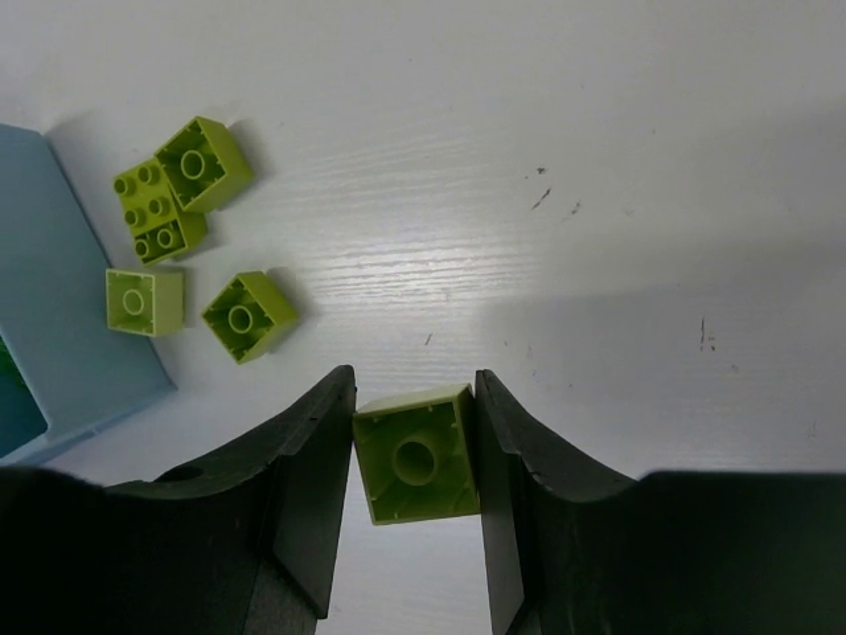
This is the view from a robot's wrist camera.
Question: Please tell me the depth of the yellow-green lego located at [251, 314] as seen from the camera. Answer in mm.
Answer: Maybe 243 mm.

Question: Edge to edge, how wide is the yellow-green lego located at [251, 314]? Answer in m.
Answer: That'd be about 0.036 m.

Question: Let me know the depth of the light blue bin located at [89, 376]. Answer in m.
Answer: Roughly 0.248 m from the viewpoint.

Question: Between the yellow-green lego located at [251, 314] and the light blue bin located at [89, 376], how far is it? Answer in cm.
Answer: 8.7 cm or so.

